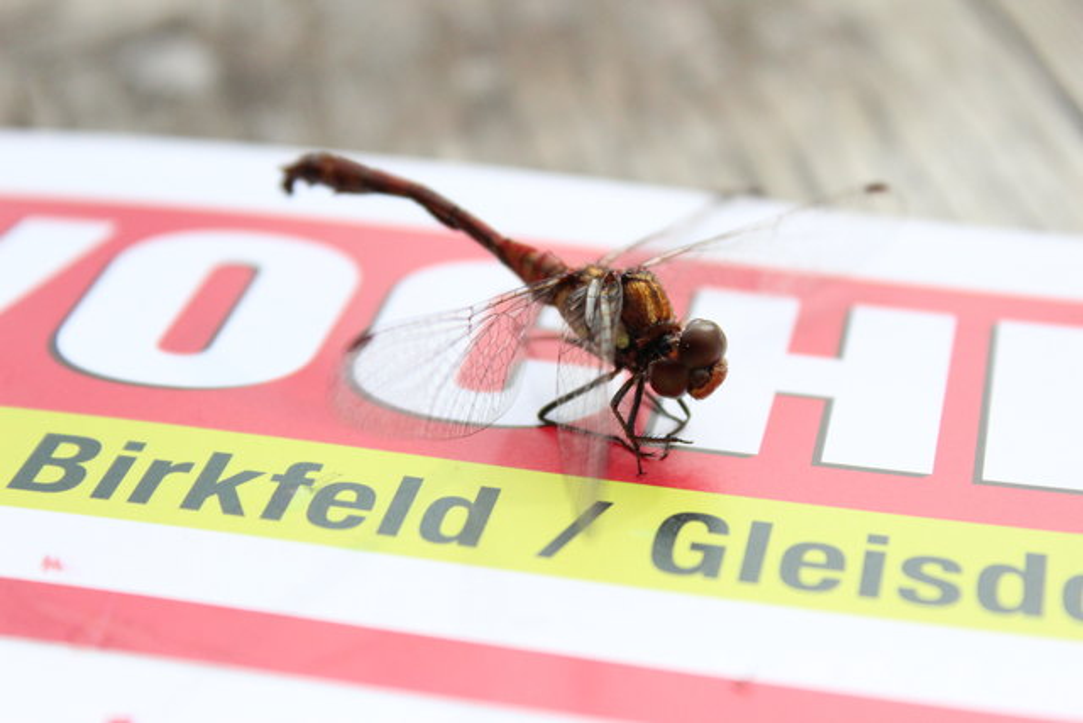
The direct distance between point 269,78 and the dragonfly at 506,320 works out to 55 mm.
Of point 269,78 and point 958,534, the one with the larger depth is point 269,78.
The dragonfly sits 139 mm from the camera.
The estimated depth of point 1056,102 from the camera is 174 mm.
